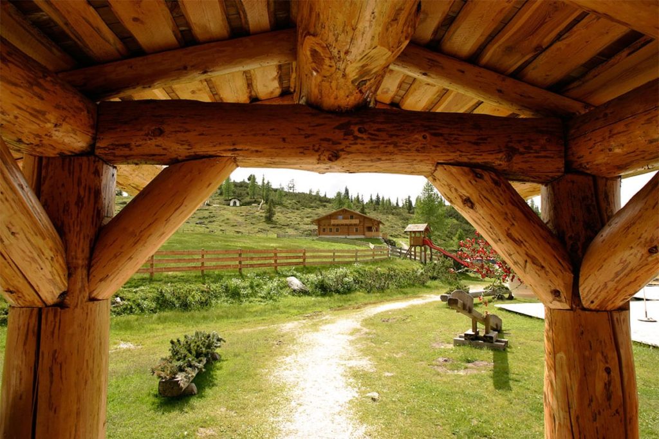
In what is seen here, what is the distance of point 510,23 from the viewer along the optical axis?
2.17 metres

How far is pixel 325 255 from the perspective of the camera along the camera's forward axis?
21.5 meters

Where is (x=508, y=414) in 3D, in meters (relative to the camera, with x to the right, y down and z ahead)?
(2.48, 2.69, 4.66)

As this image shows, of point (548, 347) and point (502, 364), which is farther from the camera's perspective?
point (502, 364)

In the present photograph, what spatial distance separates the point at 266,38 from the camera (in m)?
2.46

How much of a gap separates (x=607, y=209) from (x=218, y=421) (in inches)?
198

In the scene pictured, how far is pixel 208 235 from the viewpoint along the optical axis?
28.2 metres

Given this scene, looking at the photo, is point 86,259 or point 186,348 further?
point 186,348

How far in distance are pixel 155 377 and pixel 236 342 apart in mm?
2517

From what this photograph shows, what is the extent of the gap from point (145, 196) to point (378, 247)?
2814cm

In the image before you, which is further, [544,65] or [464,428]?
[464,428]

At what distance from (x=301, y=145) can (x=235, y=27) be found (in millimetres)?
934

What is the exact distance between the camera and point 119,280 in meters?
2.29

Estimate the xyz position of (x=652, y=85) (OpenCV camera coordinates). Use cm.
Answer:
(187, -78, 195)

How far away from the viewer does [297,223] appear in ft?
184

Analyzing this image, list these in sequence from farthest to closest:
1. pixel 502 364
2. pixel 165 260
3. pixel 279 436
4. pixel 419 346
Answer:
1. pixel 165 260
2. pixel 419 346
3. pixel 502 364
4. pixel 279 436

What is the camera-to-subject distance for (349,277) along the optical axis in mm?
16875

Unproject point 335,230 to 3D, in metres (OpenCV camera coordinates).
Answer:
(0.77, 1.42, 42.62)

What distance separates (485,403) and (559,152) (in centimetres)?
404

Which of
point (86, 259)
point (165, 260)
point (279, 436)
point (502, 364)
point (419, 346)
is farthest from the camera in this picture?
point (165, 260)

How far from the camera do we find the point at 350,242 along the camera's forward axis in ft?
123

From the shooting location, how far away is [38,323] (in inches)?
81.0

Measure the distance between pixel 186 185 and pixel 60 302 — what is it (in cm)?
104
